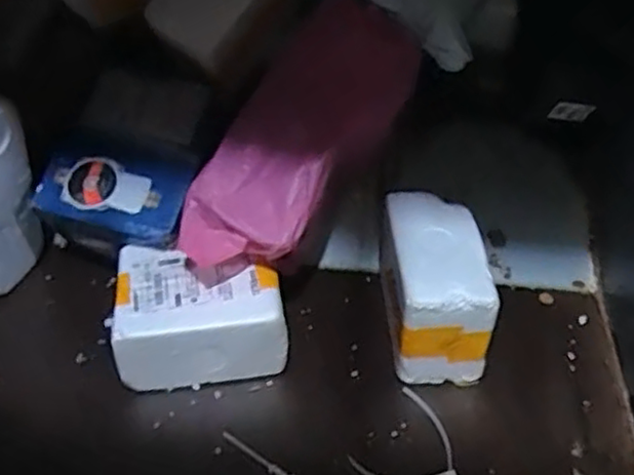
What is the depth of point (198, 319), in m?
0.702
